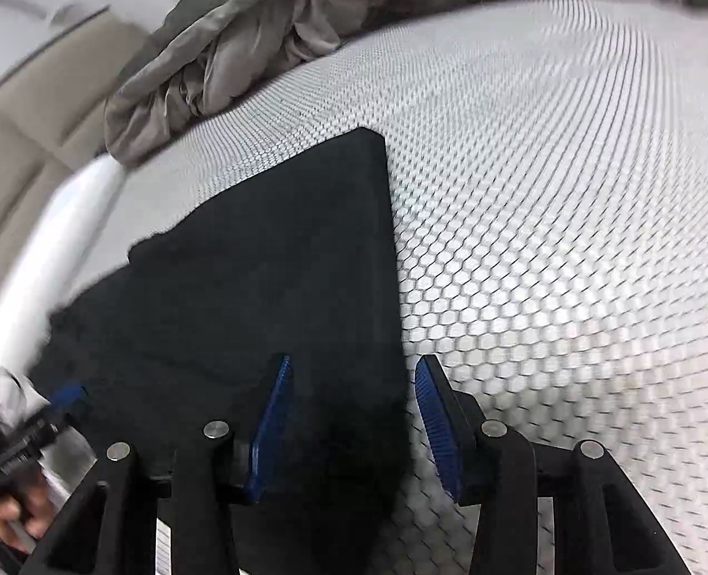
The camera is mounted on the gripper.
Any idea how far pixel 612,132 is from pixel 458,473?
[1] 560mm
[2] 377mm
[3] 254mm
[3]

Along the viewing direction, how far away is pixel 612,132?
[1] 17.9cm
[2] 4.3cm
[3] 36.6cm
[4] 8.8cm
[1]

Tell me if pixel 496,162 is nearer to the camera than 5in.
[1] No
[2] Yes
[1]

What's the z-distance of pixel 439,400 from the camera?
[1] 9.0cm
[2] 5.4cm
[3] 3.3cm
[1]

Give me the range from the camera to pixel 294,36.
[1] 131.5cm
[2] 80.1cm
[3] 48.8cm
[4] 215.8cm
[3]

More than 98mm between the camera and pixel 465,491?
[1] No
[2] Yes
[1]

